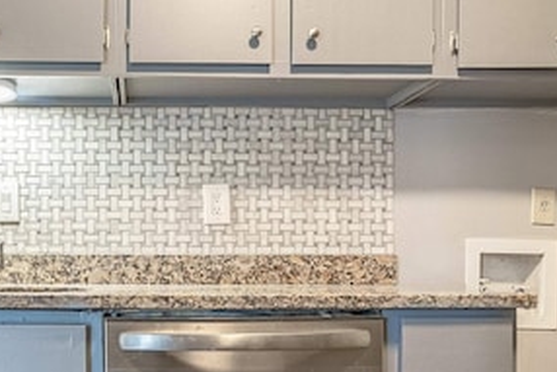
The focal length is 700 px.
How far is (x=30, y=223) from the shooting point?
6.15 feet

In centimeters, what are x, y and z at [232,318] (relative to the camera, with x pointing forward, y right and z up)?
(136, -9, -26)

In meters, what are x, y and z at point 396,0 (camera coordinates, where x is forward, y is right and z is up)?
(1.80, 0.27, 0.43)

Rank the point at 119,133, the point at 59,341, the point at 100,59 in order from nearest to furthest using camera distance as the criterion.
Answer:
the point at 59,341 → the point at 100,59 → the point at 119,133

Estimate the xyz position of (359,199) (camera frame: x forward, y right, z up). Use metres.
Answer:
(2.09, 0.22, -0.04)

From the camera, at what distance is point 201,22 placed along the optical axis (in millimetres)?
1702

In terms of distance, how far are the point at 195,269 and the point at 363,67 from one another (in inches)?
27.2

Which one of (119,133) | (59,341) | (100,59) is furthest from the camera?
(119,133)

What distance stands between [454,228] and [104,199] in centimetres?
102

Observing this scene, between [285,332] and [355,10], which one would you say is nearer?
[285,332]

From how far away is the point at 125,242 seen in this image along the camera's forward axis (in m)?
1.93

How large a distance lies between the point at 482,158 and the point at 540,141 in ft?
0.58

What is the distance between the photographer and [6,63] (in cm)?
161

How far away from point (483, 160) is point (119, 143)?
106 centimetres

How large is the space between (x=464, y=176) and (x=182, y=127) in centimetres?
83

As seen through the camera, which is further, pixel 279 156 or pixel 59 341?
pixel 279 156

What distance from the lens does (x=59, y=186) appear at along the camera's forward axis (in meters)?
1.90

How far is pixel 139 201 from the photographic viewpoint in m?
1.95

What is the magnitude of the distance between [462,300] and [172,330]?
579 mm

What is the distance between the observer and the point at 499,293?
4.86 ft

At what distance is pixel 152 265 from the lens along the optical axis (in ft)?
6.33

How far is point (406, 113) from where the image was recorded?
2.15 meters
